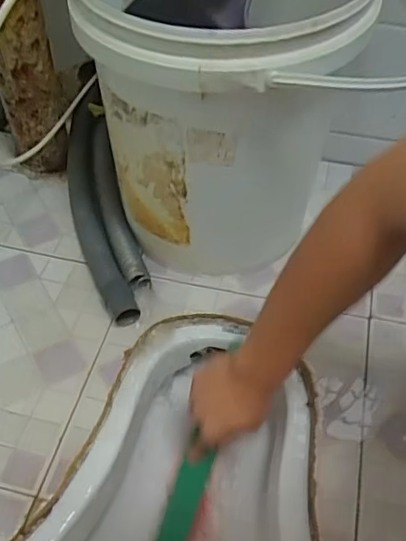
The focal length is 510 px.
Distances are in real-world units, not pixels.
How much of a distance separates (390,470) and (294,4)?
50.4 centimetres

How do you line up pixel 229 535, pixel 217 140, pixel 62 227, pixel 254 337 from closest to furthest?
pixel 254 337, pixel 217 140, pixel 229 535, pixel 62 227

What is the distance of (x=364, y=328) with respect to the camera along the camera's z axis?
60.8cm

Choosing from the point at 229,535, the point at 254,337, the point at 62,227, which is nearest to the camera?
the point at 254,337

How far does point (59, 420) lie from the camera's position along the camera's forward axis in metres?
0.523

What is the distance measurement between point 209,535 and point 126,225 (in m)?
0.399

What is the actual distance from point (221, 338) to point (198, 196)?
0.177 m

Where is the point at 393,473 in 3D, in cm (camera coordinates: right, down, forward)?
(18.9, 20.4, 49.9)

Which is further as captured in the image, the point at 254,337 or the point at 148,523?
the point at 148,523

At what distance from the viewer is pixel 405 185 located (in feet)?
1.103

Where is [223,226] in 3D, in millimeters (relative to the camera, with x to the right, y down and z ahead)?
(23, -47, 601)

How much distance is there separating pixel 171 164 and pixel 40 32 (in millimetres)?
280

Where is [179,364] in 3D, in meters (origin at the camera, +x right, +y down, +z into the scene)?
(-0.031, 0.121, 0.637)

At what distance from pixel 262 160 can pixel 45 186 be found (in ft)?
1.210

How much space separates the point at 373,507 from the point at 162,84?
429 mm

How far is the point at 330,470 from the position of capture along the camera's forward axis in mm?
496

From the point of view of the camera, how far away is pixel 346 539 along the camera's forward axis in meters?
0.452

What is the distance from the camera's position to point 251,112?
46.2 cm

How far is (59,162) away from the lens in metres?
0.778

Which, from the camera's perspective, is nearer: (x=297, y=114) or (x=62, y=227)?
(x=297, y=114)

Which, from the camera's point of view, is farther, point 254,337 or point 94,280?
point 94,280

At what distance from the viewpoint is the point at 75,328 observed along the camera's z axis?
602 millimetres

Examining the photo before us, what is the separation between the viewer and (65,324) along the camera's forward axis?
605 mm
